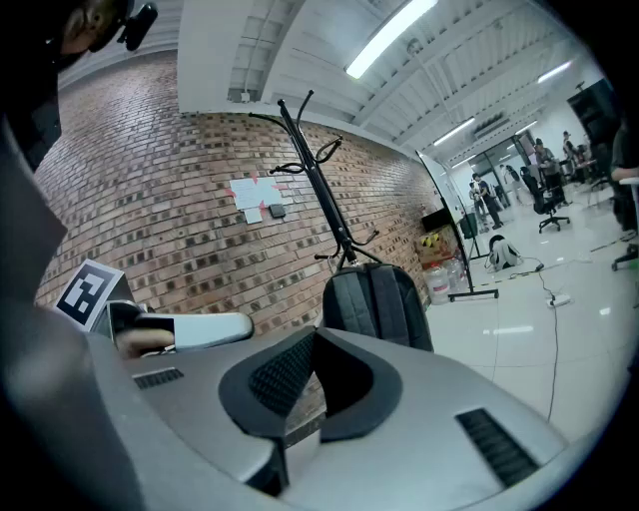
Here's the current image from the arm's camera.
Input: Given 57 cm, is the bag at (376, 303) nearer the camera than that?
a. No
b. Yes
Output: b
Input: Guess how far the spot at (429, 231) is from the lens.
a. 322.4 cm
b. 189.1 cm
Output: b
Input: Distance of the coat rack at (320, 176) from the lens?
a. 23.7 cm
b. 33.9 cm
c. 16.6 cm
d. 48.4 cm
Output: d
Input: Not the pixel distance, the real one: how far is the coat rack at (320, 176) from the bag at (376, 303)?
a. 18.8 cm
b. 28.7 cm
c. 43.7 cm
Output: c
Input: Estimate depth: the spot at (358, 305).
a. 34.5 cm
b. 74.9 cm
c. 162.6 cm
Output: a
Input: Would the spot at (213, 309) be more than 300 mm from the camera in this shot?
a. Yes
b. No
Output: a
